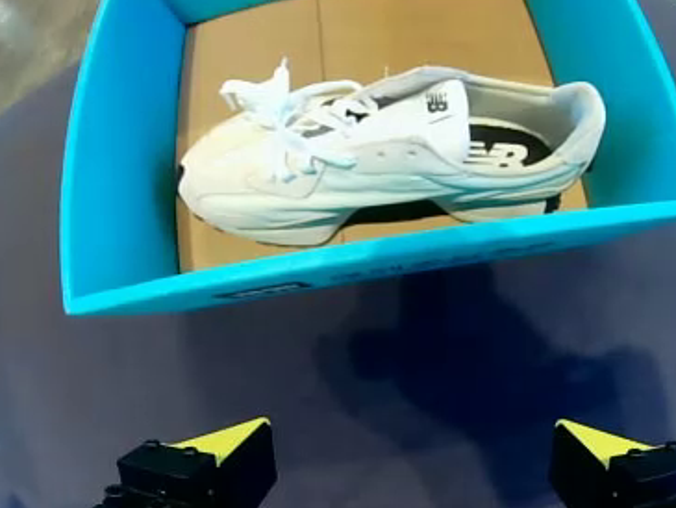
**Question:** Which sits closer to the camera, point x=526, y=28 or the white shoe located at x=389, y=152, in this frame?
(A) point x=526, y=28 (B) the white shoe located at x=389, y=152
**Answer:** B

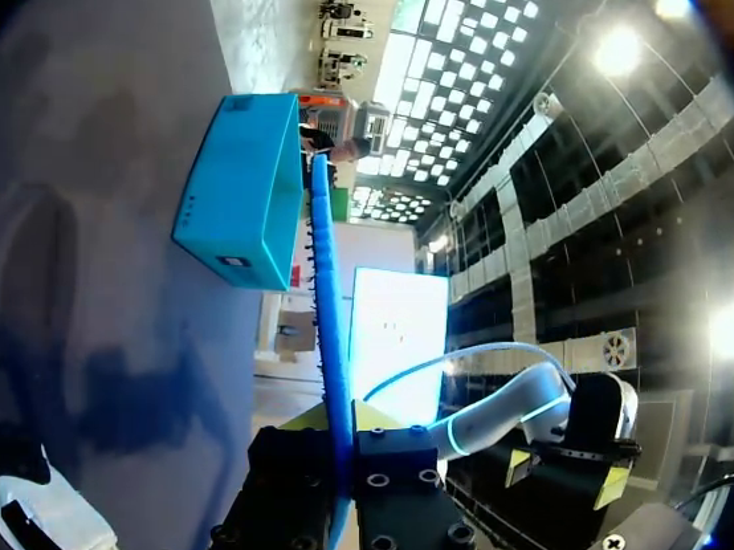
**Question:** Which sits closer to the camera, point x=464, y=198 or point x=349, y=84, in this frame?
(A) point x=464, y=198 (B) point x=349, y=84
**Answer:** B

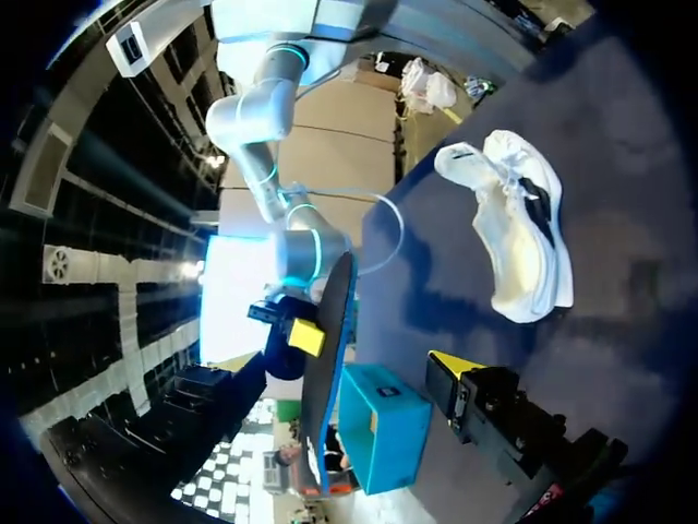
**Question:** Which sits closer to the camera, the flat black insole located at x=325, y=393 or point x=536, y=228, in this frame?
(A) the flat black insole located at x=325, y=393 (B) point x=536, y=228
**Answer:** A

